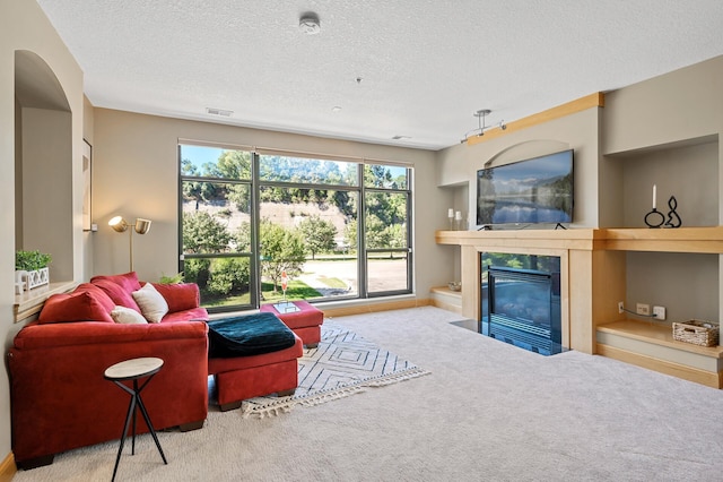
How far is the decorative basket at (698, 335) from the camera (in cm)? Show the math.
Opposite edges: (672, 328), (719, 336)
Actual size ≈ 41.2 cm
Size in pixels = √((719 − 672)² + (336 − 328)²) = 48 px
Focal length ≈ 370 px
Depth = focal length × actual size ÷ size in pixels = 370 × 41.2 ÷ 48 = 317.6 cm
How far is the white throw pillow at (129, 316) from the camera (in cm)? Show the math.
Opposite edges: (110, 315), (145, 318)
Actual size ≈ 23.9 cm
Size in pixels = √((145 − 110)² + (318 − 315)²) = 35 px
Depth = focal length × actual size ÷ size in pixels = 370 × 23.9 ÷ 35 = 252.7 cm
